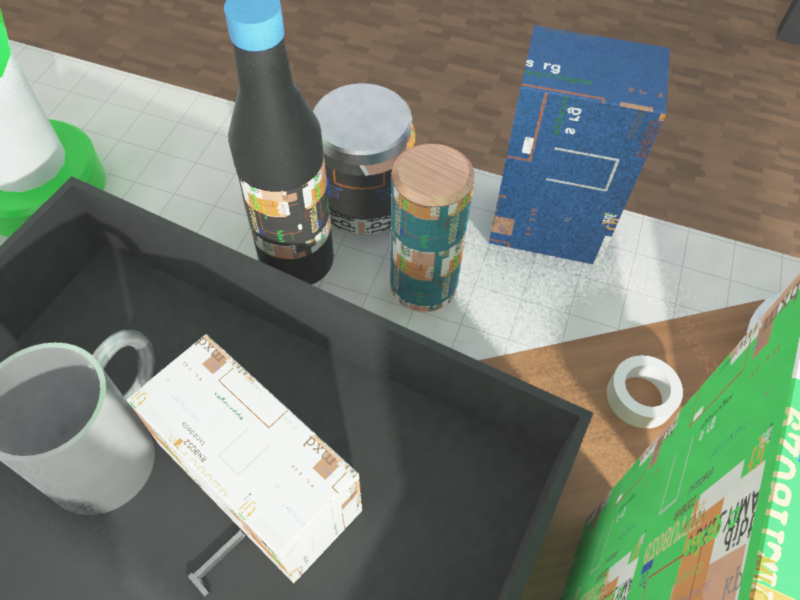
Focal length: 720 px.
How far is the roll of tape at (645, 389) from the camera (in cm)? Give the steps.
Actual size: about 5.1 cm
Opposite edges: (624, 421), (663, 363)
Apparent size = sqrt((663 - 624)^2 + (421 - 363)^2) = 70 px
Distance from the camera = focal length * actual size / apparent size = 720 * 5.1 / 70 = 52.5 cm
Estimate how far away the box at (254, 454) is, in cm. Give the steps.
Actual size: about 14.8 cm
Opposite edges: (168, 365), (335, 538)
Apparent size = sqrt((335 - 168)^2 + (538 - 365)^2) = 240 px
Distance from the camera = focal length * actual size / apparent size = 720 * 14.8 / 240 = 44.4 cm
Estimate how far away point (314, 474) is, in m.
0.40
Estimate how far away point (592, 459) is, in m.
0.49
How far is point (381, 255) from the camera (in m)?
0.58
